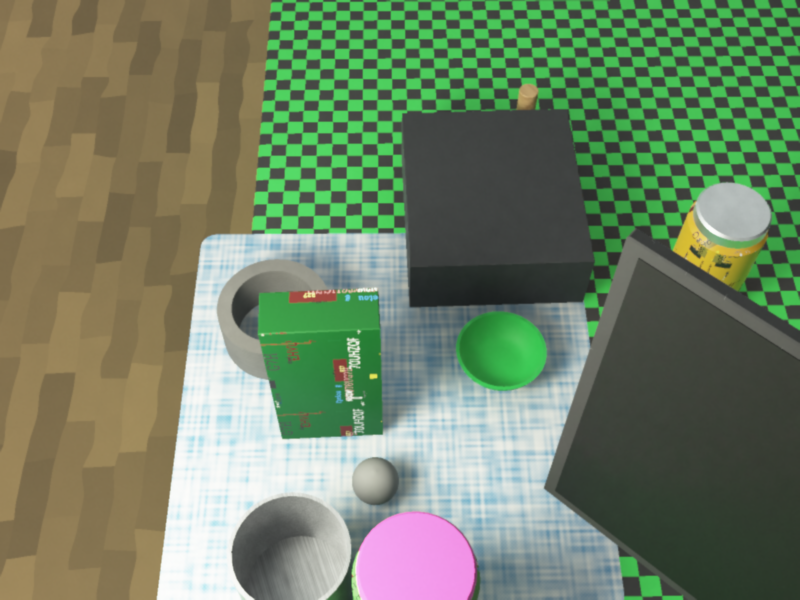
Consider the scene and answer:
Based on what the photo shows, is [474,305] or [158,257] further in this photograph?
[158,257]

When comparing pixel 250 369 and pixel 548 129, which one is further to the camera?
pixel 548 129

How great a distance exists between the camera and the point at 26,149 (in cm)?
203.4

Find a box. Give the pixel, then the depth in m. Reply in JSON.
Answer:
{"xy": [493, 209], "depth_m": 0.917}

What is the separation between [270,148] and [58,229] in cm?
102.2

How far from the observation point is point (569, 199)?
924 mm

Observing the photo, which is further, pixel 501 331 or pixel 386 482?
pixel 501 331

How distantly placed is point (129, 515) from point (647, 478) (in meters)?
1.185

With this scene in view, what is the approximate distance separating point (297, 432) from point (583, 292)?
0.987 ft

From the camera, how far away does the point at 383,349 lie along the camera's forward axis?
913 mm

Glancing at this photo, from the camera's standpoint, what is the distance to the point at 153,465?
1.649 meters

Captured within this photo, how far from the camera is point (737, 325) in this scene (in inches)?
17.79

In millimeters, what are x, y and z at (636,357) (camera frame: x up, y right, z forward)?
(-31, 128, 527)

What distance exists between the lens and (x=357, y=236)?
98.5 cm

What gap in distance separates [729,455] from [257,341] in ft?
1.491

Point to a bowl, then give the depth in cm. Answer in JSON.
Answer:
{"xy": [501, 351], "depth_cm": 90.8}

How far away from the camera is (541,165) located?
0.947 m

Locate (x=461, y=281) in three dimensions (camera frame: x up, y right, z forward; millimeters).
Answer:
(17, 57, 904)

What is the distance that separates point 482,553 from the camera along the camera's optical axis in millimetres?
807
